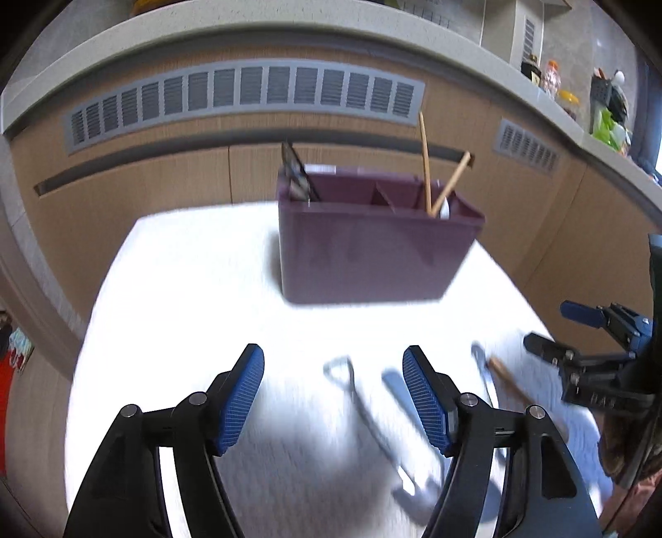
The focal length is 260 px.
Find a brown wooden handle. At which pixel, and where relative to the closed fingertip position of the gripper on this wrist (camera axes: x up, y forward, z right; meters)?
(507, 377), offset (-0.061, 0.063, 0.173)

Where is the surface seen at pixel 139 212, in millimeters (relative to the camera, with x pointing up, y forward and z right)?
(114, 328, -324)

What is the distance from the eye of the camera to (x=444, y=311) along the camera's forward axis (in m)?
0.258

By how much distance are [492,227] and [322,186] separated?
523mm

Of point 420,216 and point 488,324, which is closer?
point 420,216

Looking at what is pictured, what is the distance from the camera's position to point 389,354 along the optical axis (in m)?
0.212

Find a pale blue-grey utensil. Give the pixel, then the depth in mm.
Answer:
(397, 389), 184 mm

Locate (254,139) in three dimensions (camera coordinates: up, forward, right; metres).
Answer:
(0.205, 0.318, -0.113)

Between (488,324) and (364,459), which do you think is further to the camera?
(488,324)

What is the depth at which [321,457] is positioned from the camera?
143mm

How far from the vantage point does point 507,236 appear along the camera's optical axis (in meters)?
0.584

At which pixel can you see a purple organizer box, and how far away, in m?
(368, 253), 0.203 m

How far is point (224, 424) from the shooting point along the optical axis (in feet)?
0.212

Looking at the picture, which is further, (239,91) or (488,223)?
(488,223)

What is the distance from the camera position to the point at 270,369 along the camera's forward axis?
0.189 m

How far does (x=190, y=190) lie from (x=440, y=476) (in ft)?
1.516

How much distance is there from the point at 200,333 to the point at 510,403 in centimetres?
29.7

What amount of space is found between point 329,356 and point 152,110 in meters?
0.394

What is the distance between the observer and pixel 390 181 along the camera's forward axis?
9.49 inches

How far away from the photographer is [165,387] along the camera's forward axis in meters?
0.158
